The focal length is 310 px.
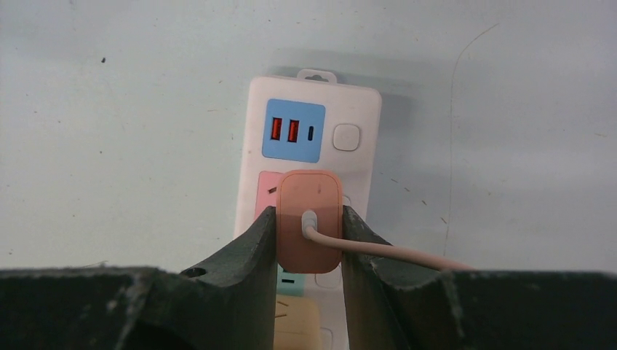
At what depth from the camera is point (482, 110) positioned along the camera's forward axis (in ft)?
0.711

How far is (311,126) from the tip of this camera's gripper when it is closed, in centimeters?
5.7

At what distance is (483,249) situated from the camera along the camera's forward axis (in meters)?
0.225

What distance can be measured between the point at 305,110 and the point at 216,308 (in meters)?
0.159

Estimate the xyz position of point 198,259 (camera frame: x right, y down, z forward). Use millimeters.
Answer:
(-78, 58, 217)

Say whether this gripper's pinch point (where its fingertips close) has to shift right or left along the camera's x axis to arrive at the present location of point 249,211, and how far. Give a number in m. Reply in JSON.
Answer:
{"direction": "left", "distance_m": 0.036}

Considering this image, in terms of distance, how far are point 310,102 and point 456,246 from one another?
14.7cm

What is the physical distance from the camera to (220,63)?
20.7 cm

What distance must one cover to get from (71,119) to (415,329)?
0.249m

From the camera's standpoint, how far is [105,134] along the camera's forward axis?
208 millimetres

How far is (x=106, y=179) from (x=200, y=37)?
11.4cm

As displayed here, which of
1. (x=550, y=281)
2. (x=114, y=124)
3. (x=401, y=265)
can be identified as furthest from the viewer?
(x=114, y=124)

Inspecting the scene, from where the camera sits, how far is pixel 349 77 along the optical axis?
0.693 feet

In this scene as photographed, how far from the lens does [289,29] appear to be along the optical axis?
207 millimetres

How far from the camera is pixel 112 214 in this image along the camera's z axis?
0.212 m

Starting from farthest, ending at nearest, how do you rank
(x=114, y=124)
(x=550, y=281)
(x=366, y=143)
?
(x=114, y=124), (x=366, y=143), (x=550, y=281)

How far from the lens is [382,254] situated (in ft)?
0.279

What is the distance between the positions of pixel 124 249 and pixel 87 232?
0.027 meters

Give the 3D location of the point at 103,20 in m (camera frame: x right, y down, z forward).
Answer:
(-0.135, -0.102, 0.202)

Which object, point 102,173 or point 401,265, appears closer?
point 401,265

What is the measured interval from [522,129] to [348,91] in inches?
5.24

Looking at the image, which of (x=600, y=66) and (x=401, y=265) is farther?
(x=600, y=66)

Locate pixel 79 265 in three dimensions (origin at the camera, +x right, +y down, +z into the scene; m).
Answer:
(-0.160, 0.061, 0.214)

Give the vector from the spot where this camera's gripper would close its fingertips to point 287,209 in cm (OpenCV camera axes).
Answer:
(-0.9, -0.4, -2.2)

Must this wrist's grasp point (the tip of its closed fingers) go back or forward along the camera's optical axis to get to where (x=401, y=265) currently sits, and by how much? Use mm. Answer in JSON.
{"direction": "back", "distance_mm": 74}

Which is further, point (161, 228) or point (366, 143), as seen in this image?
point (161, 228)

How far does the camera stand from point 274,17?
20.6 cm
